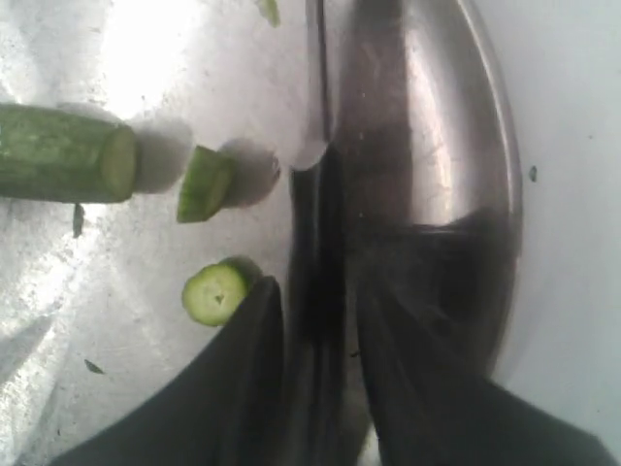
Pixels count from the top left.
1. how far is pixel [43, 383] from pixel [517, 240] in real life
6.2 inches
2. How far is pixel [517, 240] from where the picture was taken?
5.6 inches
3. Depth estimate for pixel [126, 286], please.
6.1 inches
4. Please report the distance between the lens and pixel [43, 383].
6.3 inches
